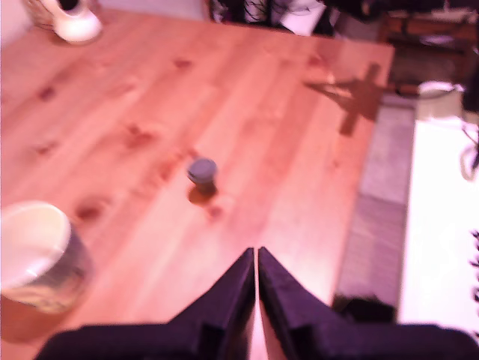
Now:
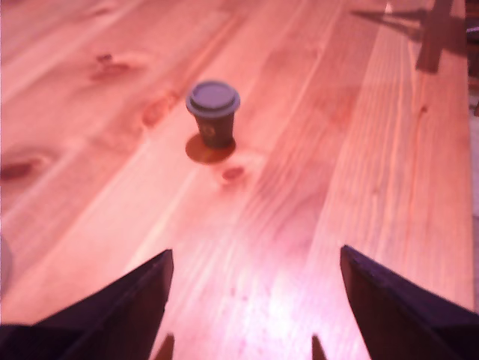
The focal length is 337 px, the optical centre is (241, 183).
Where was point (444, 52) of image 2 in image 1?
[361, 117]
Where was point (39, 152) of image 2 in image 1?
[101, 200]
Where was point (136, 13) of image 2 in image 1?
[153, 88]
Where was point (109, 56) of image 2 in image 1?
[137, 127]
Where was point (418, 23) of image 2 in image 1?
[348, 92]
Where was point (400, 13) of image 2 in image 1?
[339, 83]
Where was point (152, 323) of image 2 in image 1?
on the gripper
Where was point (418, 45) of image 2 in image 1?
[344, 112]
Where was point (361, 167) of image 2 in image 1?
[290, 205]
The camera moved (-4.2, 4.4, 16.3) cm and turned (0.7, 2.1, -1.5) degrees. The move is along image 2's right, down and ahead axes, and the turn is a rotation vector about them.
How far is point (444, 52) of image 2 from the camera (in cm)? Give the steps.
In image 1: (361, 117)
Lens distortion: small
Corrected for the turn = (361, 117) rotated by (-0.7, -2.1, 1.5) degrees = (349, 125)
Parallax in x = 349 - 444 = -95 px
Pixels from centre = 349 - 241 = 108 px
Depth = (focal length * move right - pixels from centre * move ahead) / parallax = (337 * (-4.2) - 108 * 16.3) / (-95) = (-1415.4 - 1760.4) / (-95) = -3175.8 / (-95) = 33.4 cm
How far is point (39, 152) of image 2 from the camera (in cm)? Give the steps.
In image 1: (101, 200)
Lens distortion: small
Corrected for the turn = (101, 200) rotated by (-0.7, -2.1, 1.5) degrees = (86, 201)
Parallax in y = 201 - 152 = 49 px
Pixels from centre = 201 - 183 = 18 px
Depth = (focal length * move down - pixels from centre * move ahead) / parallax = (337 * 4.4 - 18 * 16.3) / 49 = (1482.8 - 293.4) / 49 = 1189.4 / 49 = 24.3 cm
